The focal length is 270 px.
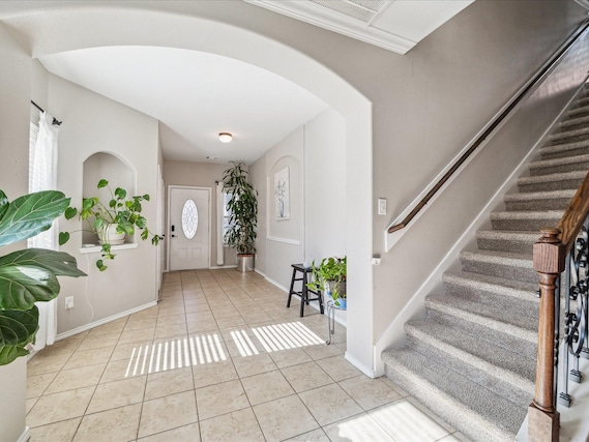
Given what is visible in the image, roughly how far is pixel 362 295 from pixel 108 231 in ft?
9.77

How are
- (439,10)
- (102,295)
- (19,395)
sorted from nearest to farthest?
(19,395) < (439,10) < (102,295)

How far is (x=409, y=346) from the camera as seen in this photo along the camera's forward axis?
218 cm

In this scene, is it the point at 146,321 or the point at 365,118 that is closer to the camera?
the point at 365,118

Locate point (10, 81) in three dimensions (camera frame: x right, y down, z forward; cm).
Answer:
(-143, -71, 128)

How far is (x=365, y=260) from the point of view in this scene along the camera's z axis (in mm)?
2139

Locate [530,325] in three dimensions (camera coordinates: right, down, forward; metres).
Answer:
(1.46, 0.65, 1.75)

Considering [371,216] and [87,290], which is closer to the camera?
[371,216]

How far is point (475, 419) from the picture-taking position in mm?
1468

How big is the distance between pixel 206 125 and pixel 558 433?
4.50 meters

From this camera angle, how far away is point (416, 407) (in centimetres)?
177

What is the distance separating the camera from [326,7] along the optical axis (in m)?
1.81

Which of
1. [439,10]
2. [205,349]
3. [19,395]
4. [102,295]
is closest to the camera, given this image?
[19,395]

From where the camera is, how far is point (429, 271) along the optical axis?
2393 millimetres

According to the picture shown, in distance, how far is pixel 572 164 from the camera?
2.77m

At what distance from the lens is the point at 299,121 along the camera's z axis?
4026 millimetres

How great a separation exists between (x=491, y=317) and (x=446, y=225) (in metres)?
0.85

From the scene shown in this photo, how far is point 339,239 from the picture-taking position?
130 inches

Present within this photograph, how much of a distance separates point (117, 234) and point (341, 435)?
3.15m

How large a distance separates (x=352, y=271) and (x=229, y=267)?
16.5 ft

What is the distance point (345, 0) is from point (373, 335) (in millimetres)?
2356

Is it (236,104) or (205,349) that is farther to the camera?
(236,104)

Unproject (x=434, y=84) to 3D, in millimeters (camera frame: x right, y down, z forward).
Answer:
(1237, -1217, 2459)
